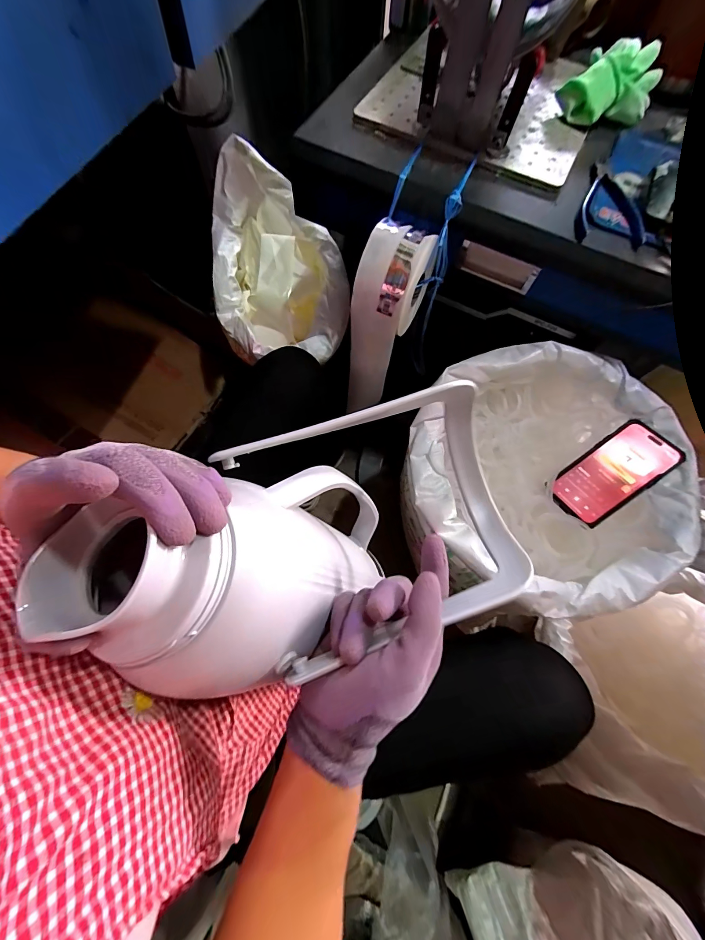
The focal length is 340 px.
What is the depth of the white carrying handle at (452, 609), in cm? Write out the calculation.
Opposite edges: (227, 467), (471, 382)
True span across the view ≈ 18.2 cm
Span in the image = √((471 - 227)² + (467 - 382)²) = 258 px
Depth = focal length × true span / span in the image = 340 × 18.2 / 258 = 24.0 cm
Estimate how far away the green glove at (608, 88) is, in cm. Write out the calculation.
Opposite edges: (565, 83), (659, 82)
True span across the view ≈ 12.6 cm
Span in the image = √((659 - 565)² + (83 - 82)²) = 94 px
Depth = focal length × true span / span in the image = 340 × 12.6 / 94 = 45.6 cm
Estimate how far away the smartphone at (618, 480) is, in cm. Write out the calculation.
Opposite edges: (563, 511), (662, 436)
True span across the view ≈ 17.2 cm
Span in the image = √((662 - 563)² + (511 - 436)²) = 124 px
Depth = focal length × true span / span in the image = 340 × 17.2 / 124 = 47.2 cm
